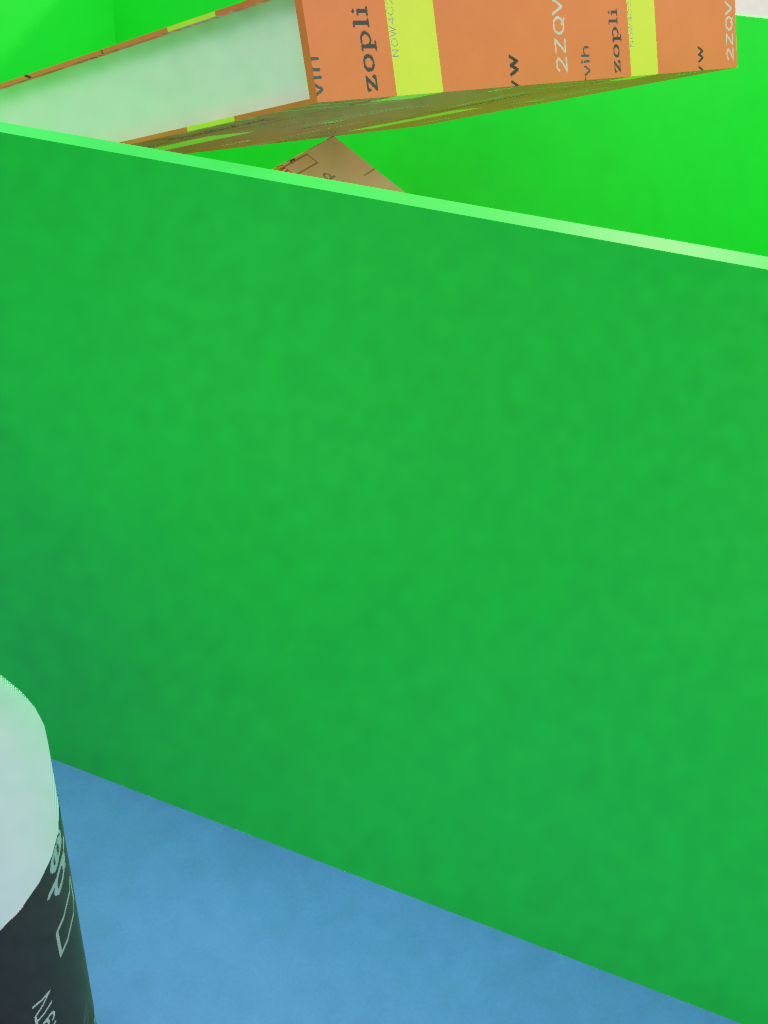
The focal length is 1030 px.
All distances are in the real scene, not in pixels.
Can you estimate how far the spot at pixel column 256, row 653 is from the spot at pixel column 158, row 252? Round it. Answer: 9 cm
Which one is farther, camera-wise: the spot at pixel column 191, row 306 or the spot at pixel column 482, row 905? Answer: The spot at pixel column 482, row 905
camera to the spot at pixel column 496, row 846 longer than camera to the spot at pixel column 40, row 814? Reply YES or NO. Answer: YES
